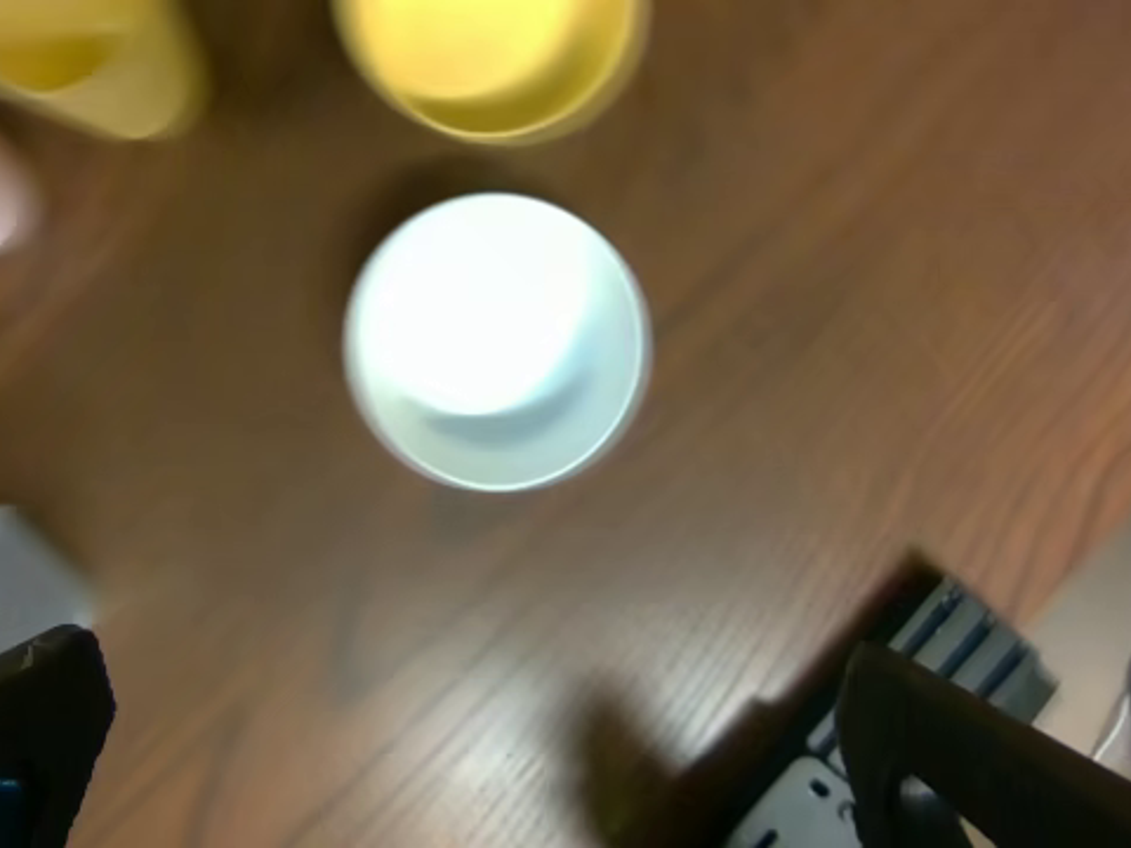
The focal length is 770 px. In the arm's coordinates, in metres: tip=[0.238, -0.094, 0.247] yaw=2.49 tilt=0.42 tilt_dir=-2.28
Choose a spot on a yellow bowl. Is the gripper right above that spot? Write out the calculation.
Yellow bowl: at (498, 69)
Going straight down, the gripper lands at: (452, 489)
Error right in the image ≈ 0.021 m
Error up in the image ≈ 0.192 m
Image right, in the arm's axes = (cos(yaw), sin(yaw)) = (cos(2.49), sin(2.49)) = (-0.795, 0.606)
Image up, in the arm's axes = (-sin(yaw), cos(yaw)) = (-0.606, -0.795)
Move = error right * image right + error up * image up = 0.021 * (-0.795, 0.606) + 0.192 * (-0.606, -0.795) = (-0.133, -0.140) m
Target = tip + move = (0.238, -0.094) + (-0.133, -0.140) = (0.105, -0.234) m
Distance to move = sqrt((-0.133)^2 + (-0.140)^2) = 0.193 m
Lined up (within 0.02 m)? 0.193 >= 0.02, so no
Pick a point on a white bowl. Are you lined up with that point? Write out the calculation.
White bowl: at (498, 338)
Going straight down, the gripper lands at: (452, 489)
Error right in the image ≈ 0.021 m
Error up in the image ≈ 0.070 m
Image right, in the arm's axes = (cos(yaw), sin(yaw)) = (cos(2.49), sin(2.49)) = (-0.795, 0.606)
Image up, in the arm's axes = (-sin(yaw), cos(yaw)) = (-0.606, -0.795)
Move = error right * image right + error up * image up = 0.021 * (-0.795, 0.606) + 0.070 * (-0.606, -0.795) = (-0.059, -0.043) m
Target = tip + move = (0.238, -0.094) + (-0.059, -0.043) = (0.179, -0.137) m
Distance to move = sqrt((-0.059)^2 + (-0.043)^2) = 0.073 m
Lined up (within 0.02 m)? 0.073 >= 0.02, so no
